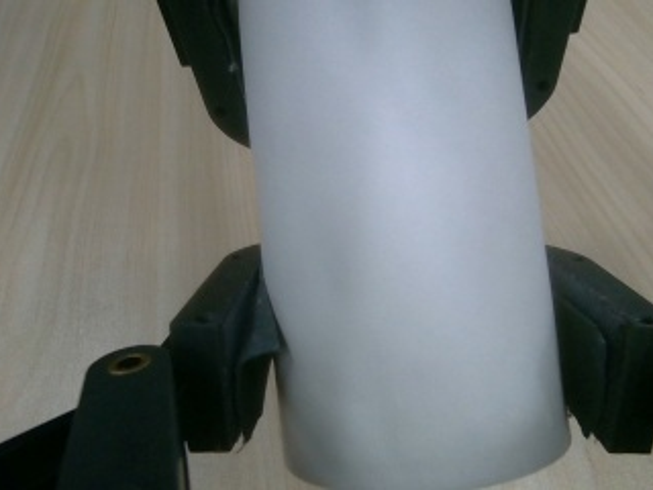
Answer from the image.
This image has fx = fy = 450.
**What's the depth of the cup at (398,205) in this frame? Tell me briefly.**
Along the camera's viewing axis, the cup at (398,205) is 5.9 centimetres out.

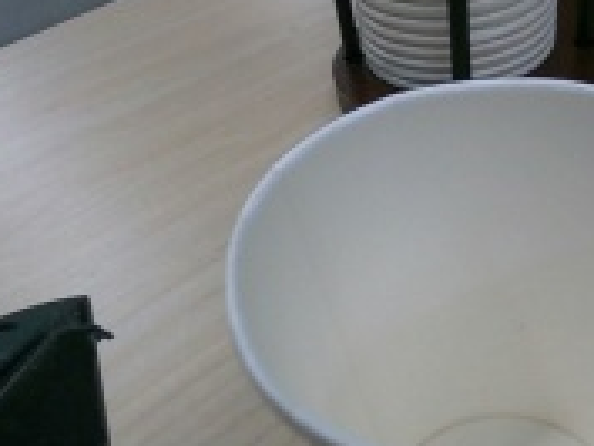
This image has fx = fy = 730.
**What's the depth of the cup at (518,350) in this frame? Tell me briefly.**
Along the camera's viewing axis, the cup at (518,350) is 15.3 centimetres out.

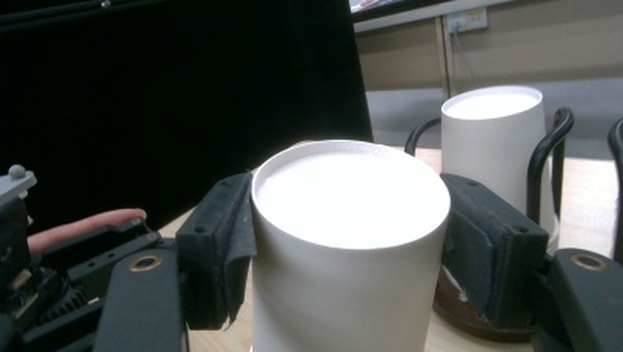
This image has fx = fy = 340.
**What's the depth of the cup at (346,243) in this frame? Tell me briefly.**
Along the camera's viewing axis, the cup at (346,243) is 7.1 centimetres out.

